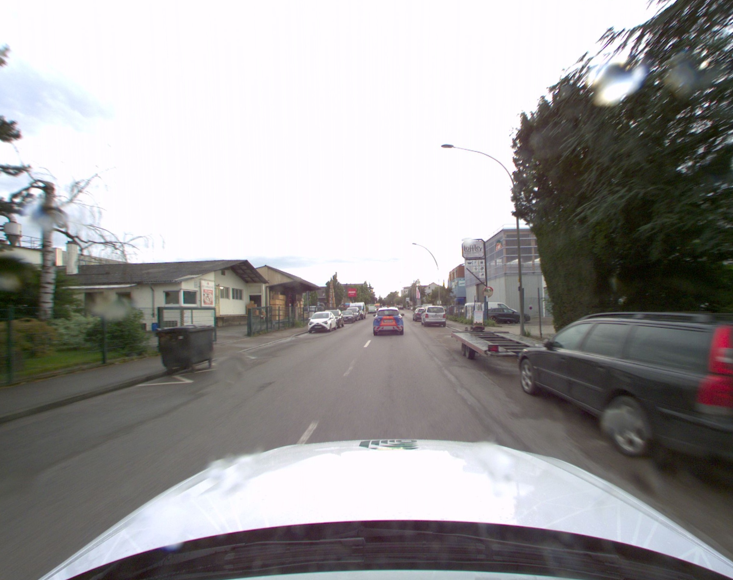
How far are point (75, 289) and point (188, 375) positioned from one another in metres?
9.57

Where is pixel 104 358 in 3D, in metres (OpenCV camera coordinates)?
(-7.67, 2.00, 10.68)

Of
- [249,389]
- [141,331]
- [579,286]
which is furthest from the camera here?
[141,331]

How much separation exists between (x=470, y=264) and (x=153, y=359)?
20.6 m

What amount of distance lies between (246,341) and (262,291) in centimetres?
2593

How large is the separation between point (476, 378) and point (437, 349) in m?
5.16

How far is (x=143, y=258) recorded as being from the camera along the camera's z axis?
1288 cm

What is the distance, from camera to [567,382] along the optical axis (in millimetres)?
4601

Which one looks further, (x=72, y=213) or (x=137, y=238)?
(x=137, y=238)

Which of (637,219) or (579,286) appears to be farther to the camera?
(579,286)

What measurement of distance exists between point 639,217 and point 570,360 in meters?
6.05

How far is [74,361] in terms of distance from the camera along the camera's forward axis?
10033mm

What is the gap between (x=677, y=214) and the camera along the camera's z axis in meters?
6.89

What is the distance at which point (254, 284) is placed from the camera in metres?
43.6

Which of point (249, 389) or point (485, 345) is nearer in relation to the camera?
point (249, 389)

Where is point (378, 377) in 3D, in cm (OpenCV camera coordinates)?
(27, 190, 762)

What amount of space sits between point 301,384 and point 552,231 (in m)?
9.93

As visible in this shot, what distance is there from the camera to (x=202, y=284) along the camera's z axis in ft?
96.9

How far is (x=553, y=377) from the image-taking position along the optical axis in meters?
5.02

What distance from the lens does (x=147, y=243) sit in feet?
42.9

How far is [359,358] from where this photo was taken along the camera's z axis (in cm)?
1069

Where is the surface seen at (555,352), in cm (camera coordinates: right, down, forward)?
(278, 91, 499)

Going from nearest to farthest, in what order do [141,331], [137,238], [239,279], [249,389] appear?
[249,389] < [141,331] < [137,238] < [239,279]
